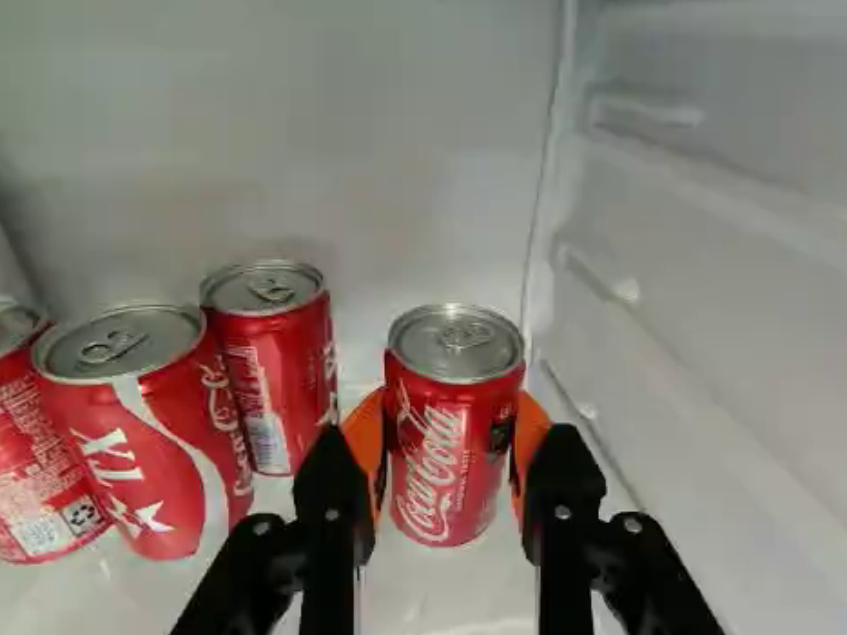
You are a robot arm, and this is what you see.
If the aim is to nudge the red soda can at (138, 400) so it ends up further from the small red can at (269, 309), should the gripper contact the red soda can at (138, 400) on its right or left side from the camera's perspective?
right

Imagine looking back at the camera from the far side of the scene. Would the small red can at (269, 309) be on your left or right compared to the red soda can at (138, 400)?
left

